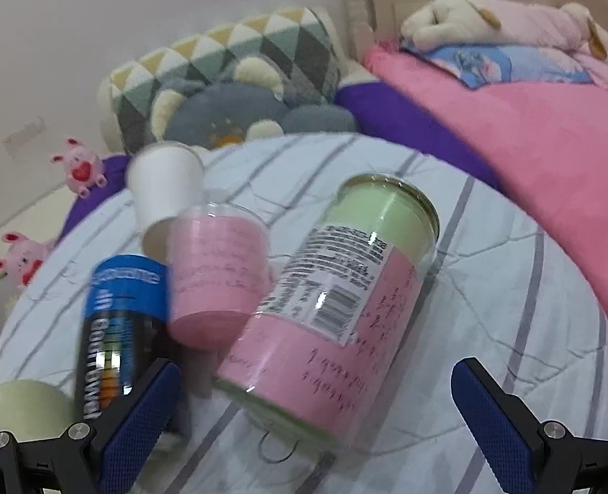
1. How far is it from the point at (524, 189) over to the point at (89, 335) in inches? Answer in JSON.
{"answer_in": 23.3}
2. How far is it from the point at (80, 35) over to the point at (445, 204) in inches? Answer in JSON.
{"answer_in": 45.9}
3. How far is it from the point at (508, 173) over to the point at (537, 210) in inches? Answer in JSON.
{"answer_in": 3.6}
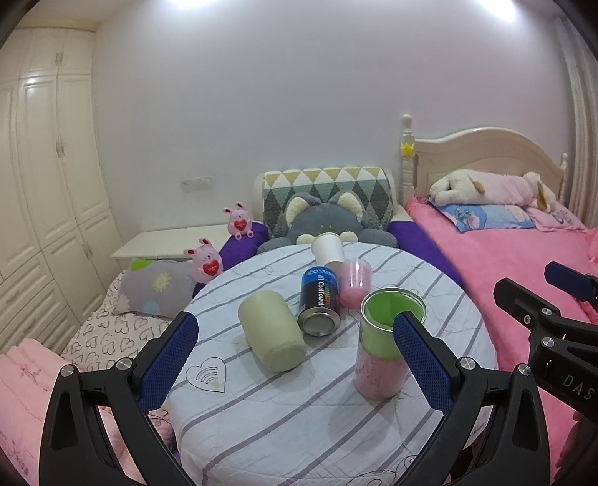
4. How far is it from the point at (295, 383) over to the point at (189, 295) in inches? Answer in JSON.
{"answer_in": 33.7}
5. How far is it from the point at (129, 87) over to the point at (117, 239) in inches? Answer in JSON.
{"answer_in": 49.3}
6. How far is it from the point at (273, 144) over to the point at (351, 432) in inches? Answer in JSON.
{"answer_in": 51.2}
